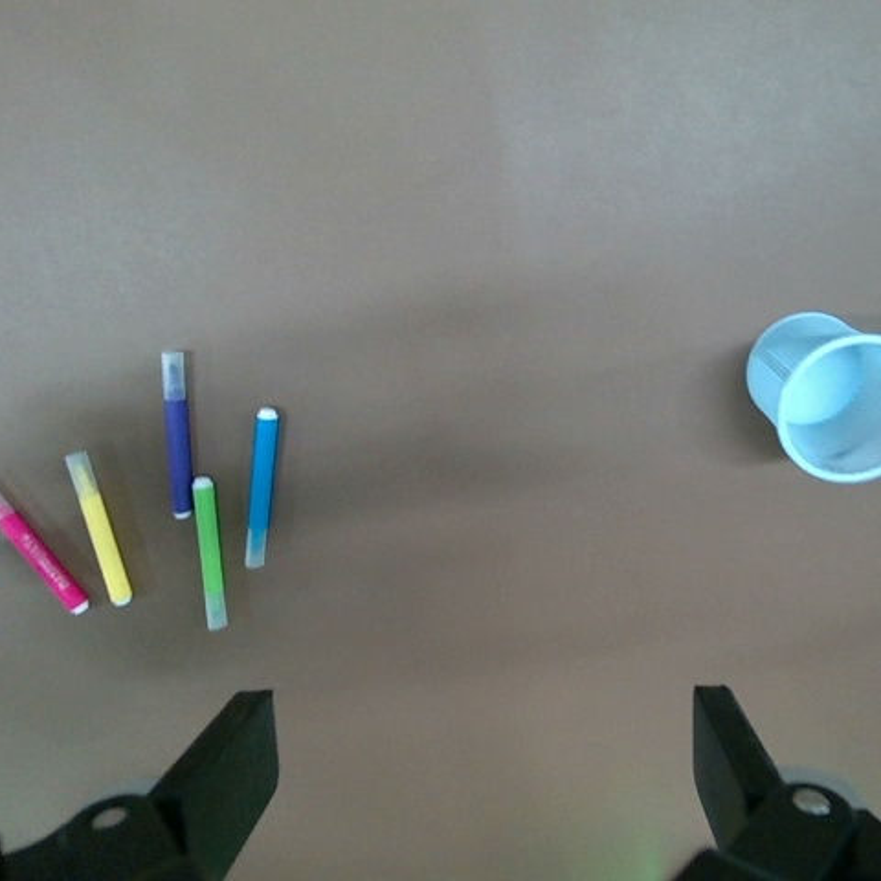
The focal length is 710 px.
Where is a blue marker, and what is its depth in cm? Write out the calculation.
Position in the image: (171, 358)
Edge pixels: (172, 353), (184, 518)
Apparent span = √((184 − 172)² + (518 − 353)²) = 165 px
Actual span ≈ 12.8 cm
Depth = focal length × actual span / apparent span = 710 × 12.8 / 165 = 55.1 cm
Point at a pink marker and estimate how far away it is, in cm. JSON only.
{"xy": [37, 555], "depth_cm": 57.3}
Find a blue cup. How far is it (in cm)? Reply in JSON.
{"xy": [848, 395], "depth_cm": 49.6}
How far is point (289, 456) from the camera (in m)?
0.544
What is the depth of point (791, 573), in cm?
55.0
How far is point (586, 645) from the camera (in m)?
0.580
